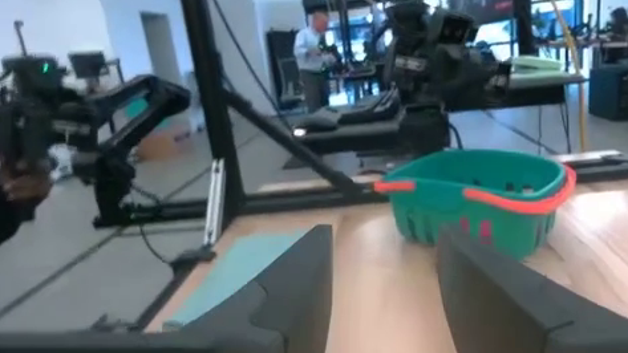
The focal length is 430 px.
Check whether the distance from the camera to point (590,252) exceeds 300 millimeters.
Yes.
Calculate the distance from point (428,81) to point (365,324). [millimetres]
~313 millimeters.
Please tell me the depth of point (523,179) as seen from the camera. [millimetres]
~571 millimeters.
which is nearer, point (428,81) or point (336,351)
Point (336,351).
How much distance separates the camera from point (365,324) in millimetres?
~437 millimeters.
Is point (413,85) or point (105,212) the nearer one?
Point (413,85).
